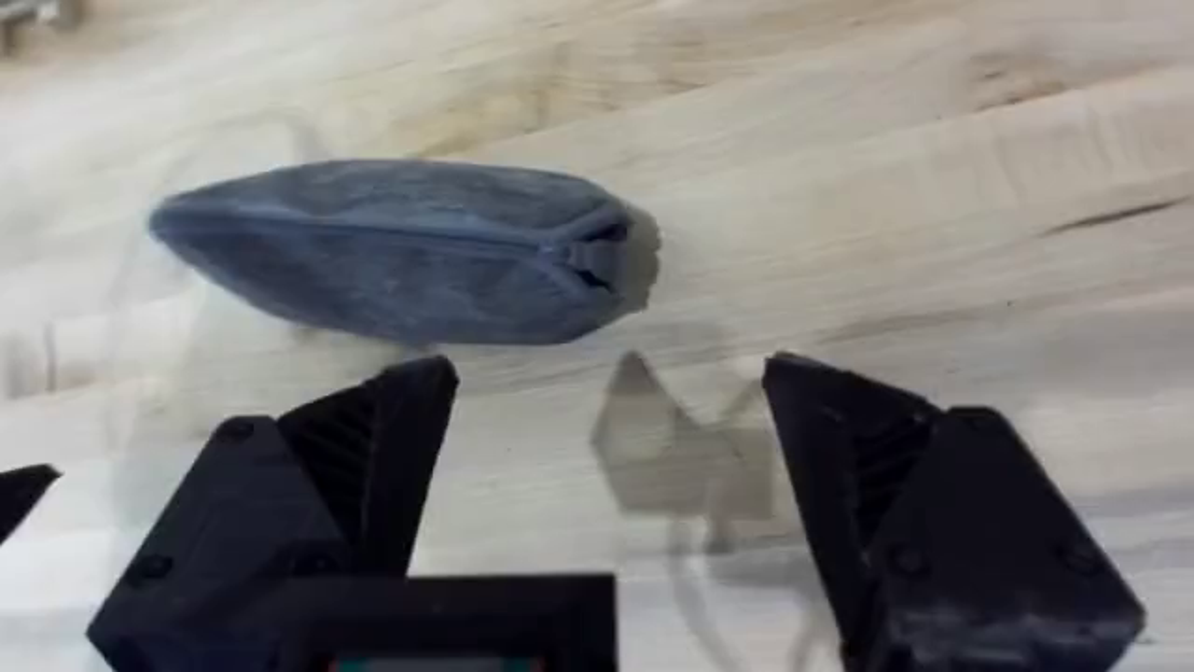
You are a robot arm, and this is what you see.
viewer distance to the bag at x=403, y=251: 292 mm
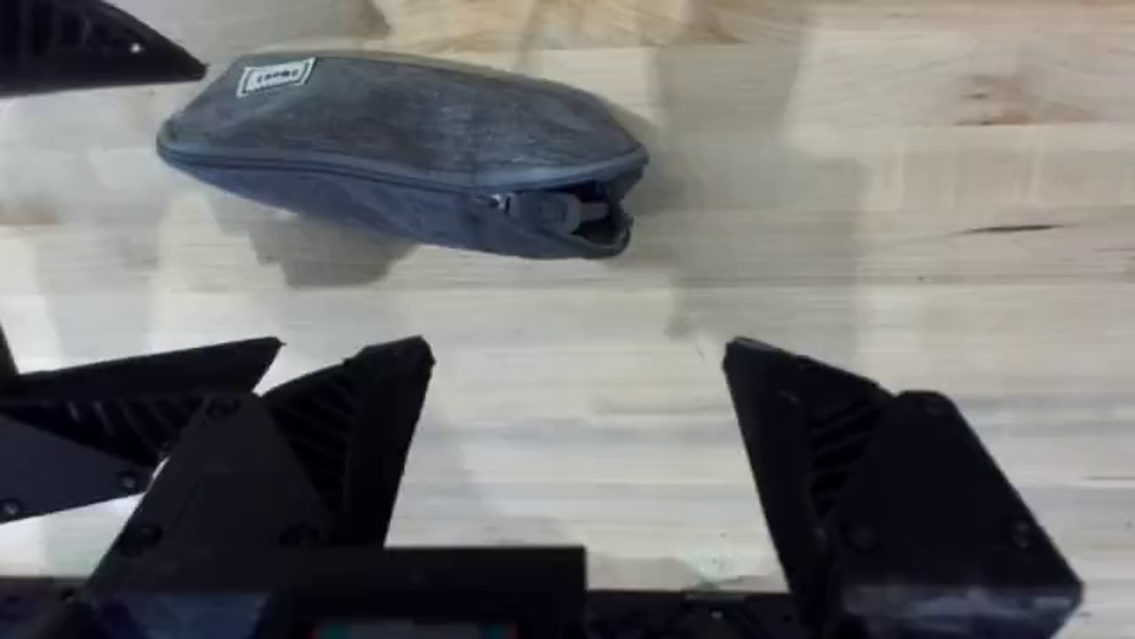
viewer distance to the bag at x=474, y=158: 294 mm
